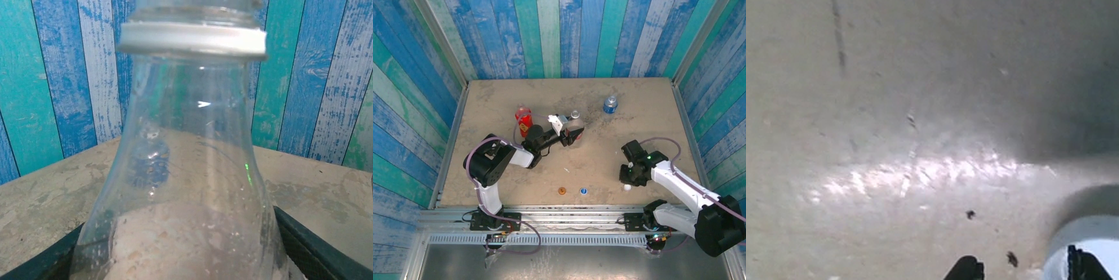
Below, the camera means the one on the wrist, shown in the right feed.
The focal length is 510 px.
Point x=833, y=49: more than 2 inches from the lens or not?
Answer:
Yes
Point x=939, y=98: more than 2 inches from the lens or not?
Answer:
Yes
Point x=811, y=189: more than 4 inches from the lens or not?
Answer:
Yes
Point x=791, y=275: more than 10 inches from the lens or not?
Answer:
No
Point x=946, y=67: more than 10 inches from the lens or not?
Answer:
No
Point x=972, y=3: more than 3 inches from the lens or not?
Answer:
Yes
